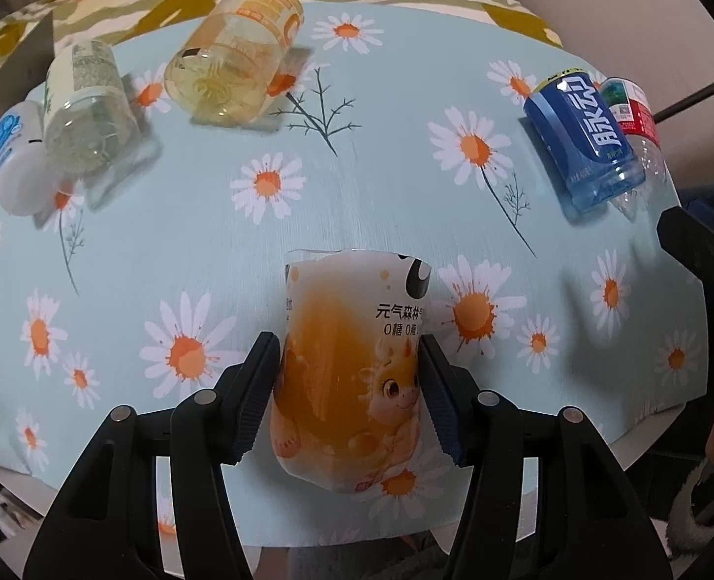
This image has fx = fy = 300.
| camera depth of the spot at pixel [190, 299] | 141mm |
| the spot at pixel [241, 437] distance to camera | 70mm |
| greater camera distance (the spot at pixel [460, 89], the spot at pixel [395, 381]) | the spot at pixel [460, 89] |
